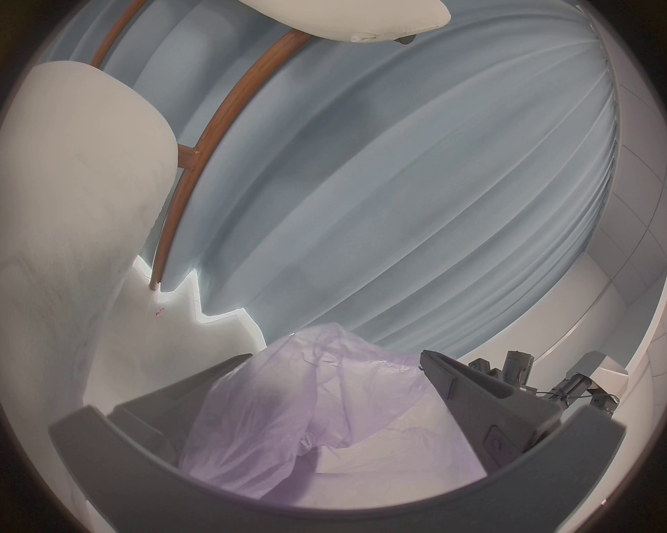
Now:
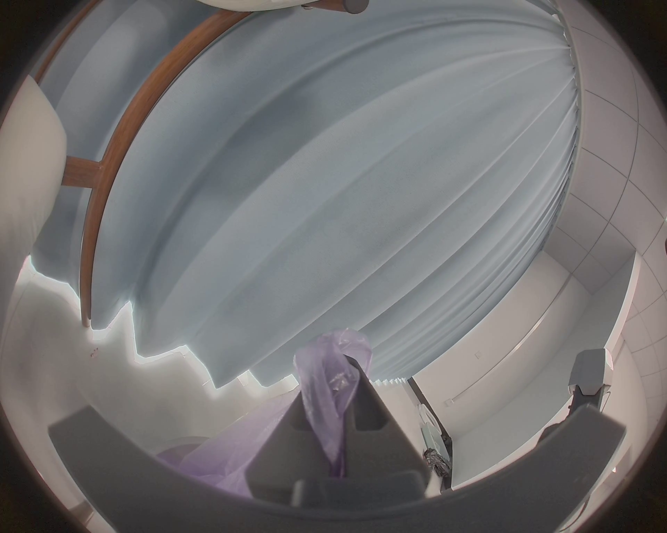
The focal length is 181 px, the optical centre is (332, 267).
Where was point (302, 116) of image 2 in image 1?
[360, 119]
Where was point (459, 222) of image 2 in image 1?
[493, 212]
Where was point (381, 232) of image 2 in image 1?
[423, 215]
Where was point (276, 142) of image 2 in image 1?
[341, 140]
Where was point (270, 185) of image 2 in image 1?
[339, 174]
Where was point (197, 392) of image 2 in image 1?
[248, 350]
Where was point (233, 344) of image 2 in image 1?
[288, 307]
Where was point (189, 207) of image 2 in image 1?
[264, 189]
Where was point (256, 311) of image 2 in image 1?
[312, 278]
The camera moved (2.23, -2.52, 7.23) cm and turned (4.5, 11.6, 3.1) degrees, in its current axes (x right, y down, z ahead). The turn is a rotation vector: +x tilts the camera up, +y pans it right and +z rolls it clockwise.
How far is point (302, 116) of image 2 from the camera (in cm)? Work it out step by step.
Match in image 1: (360, 119)
Lens distortion: too large to triangulate
Estimated depth ≈ 19.3 cm
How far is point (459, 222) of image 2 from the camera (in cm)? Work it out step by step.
Match in image 1: (493, 212)
Lens distortion: too large to triangulate
Estimated depth ≈ 39.0 cm
